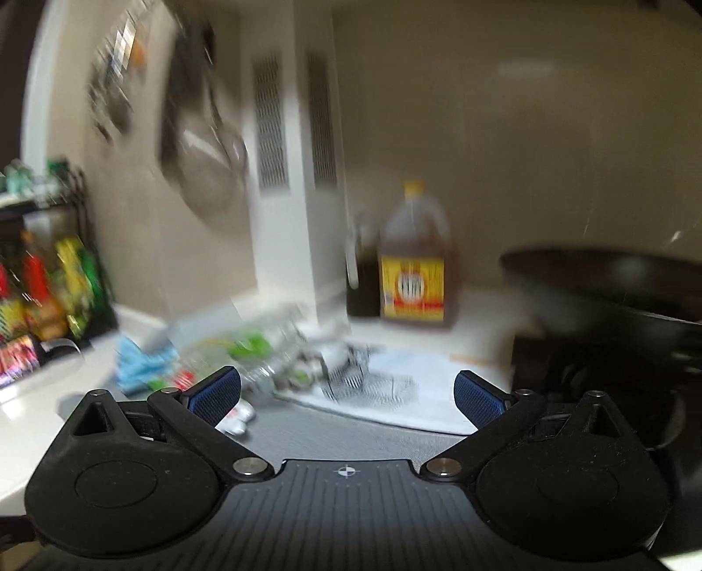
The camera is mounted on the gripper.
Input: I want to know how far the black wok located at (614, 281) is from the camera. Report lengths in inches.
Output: It's roughly 13.7 inches from the lens.
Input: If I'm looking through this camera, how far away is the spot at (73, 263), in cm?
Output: Looks like 54.1 centimetres.
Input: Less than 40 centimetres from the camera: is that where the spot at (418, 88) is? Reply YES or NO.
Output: NO.
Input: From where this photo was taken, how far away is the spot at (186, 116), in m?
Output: It's about 0.468 metres away.
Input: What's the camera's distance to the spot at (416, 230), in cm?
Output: Around 54.9 centimetres.
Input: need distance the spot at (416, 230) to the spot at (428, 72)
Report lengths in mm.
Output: My estimate is 342 millimetres.
